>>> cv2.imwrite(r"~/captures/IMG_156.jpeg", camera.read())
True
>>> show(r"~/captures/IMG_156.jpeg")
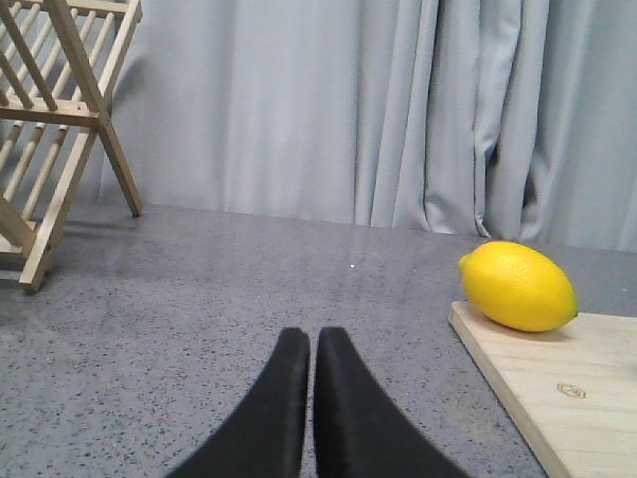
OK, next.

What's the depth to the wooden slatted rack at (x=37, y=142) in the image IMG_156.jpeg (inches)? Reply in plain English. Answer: Looking through the camera, the wooden slatted rack at (x=37, y=142) in the image IMG_156.jpeg is about 20.6 inches away.
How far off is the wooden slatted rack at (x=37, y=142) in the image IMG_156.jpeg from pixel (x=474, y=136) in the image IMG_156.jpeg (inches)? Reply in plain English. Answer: The distance separating pixel (x=474, y=136) in the image IMG_156.jpeg and the wooden slatted rack at (x=37, y=142) in the image IMG_156.jpeg is roughly 21.4 inches.
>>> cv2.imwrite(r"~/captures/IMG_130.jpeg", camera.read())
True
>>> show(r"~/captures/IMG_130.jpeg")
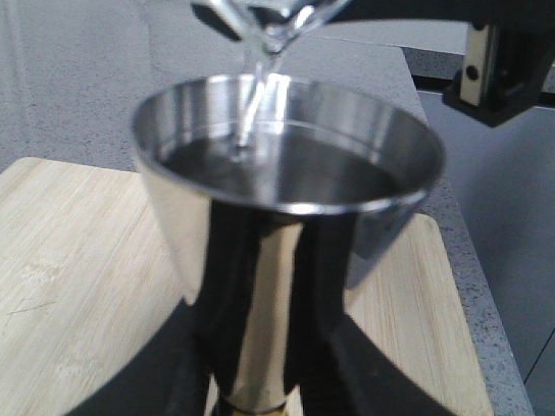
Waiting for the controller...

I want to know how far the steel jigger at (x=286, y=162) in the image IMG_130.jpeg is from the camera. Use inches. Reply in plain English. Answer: The camera is separated from the steel jigger at (x=286, y=162) in the image IMG_130.jpeg by 3.9 inches.
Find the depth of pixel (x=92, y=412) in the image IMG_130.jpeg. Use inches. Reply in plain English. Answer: The camera is separated from pixel (x=92, y=412) in the image IMG_130.jpeg by 2.7 inches.
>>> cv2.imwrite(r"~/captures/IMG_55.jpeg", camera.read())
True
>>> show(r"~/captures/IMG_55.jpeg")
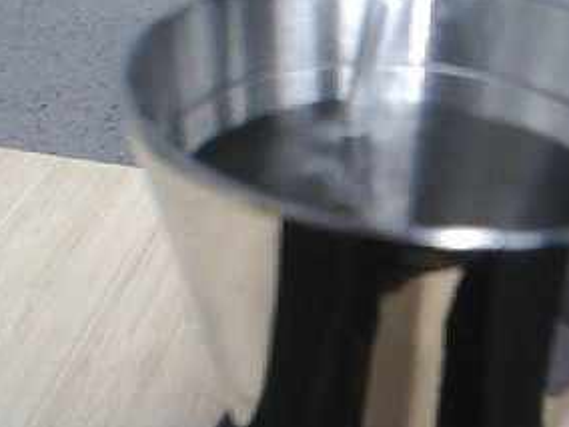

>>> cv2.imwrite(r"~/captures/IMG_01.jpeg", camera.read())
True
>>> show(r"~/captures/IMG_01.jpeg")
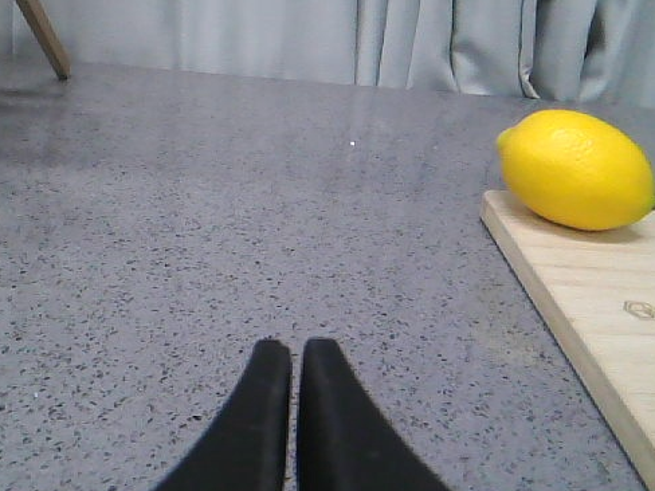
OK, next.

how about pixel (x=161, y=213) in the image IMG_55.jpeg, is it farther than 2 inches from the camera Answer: Yes.
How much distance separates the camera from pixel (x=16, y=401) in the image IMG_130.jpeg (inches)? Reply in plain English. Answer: From the lens, pixel (x=16, y=401) in the image IMG_130.jpeg is about 7.7 inches away.
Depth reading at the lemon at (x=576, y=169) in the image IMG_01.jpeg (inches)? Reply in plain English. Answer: The estimated depth of the lemon at (x=576, y=169) in the image IMG_01.jpeg from the camera is 14.5 inches.
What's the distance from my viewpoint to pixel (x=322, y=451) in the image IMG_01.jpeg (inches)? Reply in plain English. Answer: Seen from the camera, pixel (x=322, y=451) in the image IMG_01.jpeg lies at a depth of 3.4 inches.
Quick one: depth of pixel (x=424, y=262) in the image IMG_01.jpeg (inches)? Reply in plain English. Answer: Along the camera's viewing axis, pixel (x=424, y=262) in the image IMG_01.jpeg is 15.1 inches out.
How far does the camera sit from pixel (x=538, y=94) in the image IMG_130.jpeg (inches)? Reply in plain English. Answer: The camera depth at pixel (x=538, y=94) in the image IMG_130.jpeg is 5.7 inches.
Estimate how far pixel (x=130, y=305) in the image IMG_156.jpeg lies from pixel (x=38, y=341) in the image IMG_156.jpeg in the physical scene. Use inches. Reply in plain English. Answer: The vector from pixel (x=38, y=341) in the image IMG_156.jpeg to pixel (x=130, y=305) in the image IMG_156.jpeg has a length of 3.1 inches.
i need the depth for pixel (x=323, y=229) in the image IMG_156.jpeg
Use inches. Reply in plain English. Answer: From where the picture was taken, pixel (x=323, y=229) in the image IMG_156.jpeg is about 28.8 inches away.
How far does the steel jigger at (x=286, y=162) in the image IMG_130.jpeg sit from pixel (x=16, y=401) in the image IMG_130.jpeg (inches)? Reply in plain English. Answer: The actual distance between pixel (x=16, y=401) in the image IMG_130.jpeg and the steel jigger at (x=286, y=162) in the image IMG_130.jpeg is close to 6.5 inches.
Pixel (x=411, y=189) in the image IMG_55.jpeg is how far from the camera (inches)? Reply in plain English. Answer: The estimated depth of pixel (x=411, y=189) in the image IMG_55.jpeg from the camera is 3.8 inches.
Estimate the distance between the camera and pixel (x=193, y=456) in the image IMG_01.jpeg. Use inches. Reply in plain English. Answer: Looking through the camera, pixel (x=193, y=456) in the image IMG_01.jpeg is about 3.1 inches away.
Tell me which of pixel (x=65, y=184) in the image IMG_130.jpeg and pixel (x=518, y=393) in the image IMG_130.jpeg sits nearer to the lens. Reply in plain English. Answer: Depth-wise, of pixel (x=65, y=184) in the image IMG_130.jpeg and pixel (x=518, y=393) in the image IMG_130.jpeg, the nearer is pixel (x=518, y=393) in the image IMG_130.jpeg.
